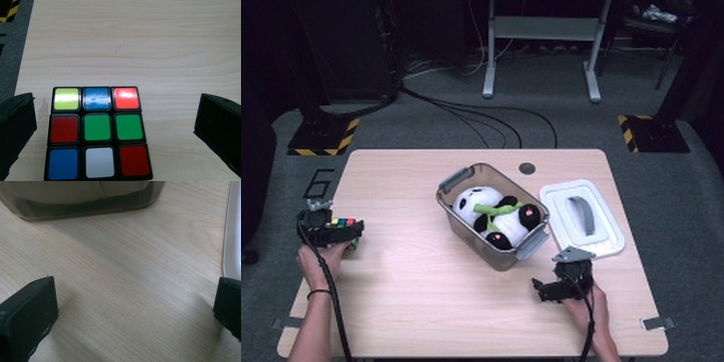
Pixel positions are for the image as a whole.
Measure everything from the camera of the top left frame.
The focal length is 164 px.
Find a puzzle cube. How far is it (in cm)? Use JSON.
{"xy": [98, 133], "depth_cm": 9.3}
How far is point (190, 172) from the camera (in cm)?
13.9
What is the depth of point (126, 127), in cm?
9.6
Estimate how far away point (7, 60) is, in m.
0.966
